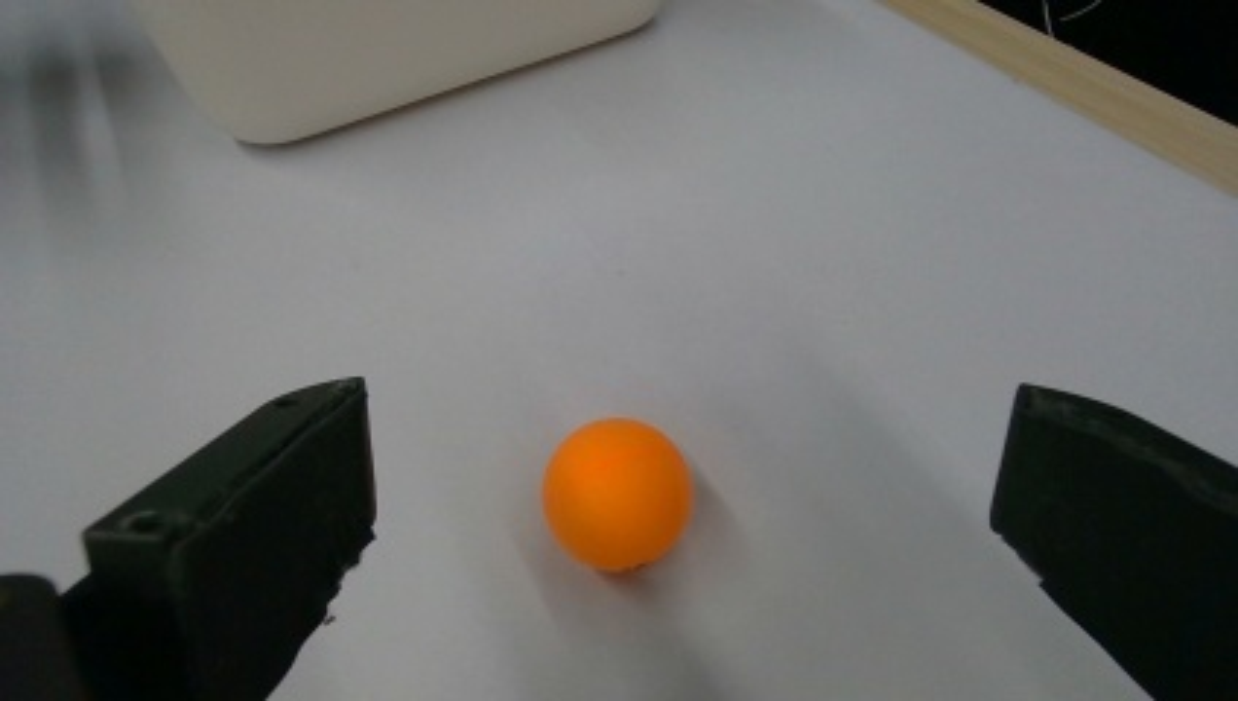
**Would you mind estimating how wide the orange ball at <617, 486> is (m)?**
0.038 m

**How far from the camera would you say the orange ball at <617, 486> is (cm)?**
15.4 cm

